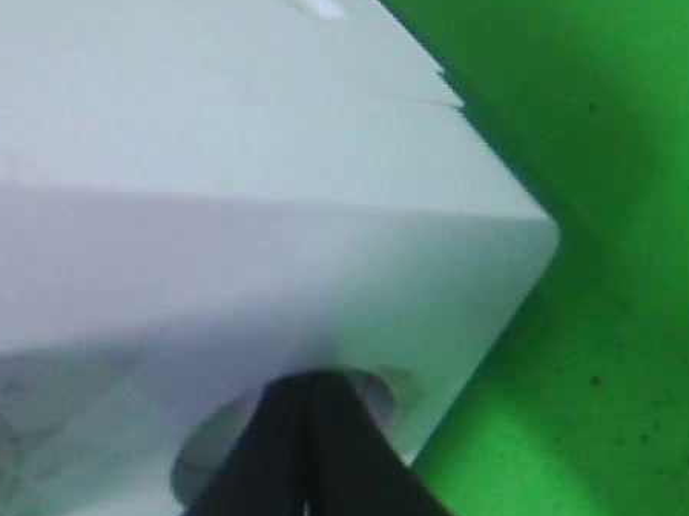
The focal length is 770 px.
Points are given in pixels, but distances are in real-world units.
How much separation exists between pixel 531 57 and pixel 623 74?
0.069 feet

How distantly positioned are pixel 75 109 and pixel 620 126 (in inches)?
3.22

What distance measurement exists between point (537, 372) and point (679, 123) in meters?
0.047

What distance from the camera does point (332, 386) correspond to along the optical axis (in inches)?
4.35

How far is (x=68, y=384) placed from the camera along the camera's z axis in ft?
0.313

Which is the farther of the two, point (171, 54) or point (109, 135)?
point (171, 54)

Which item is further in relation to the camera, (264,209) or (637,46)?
(637,46)

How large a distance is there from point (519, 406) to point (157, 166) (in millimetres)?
82

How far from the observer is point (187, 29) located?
0.385ft

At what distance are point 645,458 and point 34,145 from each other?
95 mm

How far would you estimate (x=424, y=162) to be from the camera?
116 millimetres

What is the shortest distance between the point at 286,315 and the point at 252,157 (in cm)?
2.3

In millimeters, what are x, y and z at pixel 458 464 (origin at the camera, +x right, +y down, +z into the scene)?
(22, 39, 151)

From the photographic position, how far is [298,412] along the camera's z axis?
0.102 m

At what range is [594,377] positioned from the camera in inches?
4.93

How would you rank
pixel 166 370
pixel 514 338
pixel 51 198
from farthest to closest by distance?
pixel 514 338, pixel 166 370, pixel 51 198

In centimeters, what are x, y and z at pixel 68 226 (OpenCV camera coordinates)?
(-3.0, -0.3, 8.1)

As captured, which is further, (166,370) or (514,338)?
(514,338)

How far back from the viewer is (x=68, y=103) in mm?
89

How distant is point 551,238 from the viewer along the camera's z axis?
0.122 meters

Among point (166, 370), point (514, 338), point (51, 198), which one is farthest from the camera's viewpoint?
point (514, 338)

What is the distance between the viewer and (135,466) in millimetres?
114

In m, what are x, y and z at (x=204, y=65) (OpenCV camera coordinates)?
(-0.021, -0.028, 0.111)
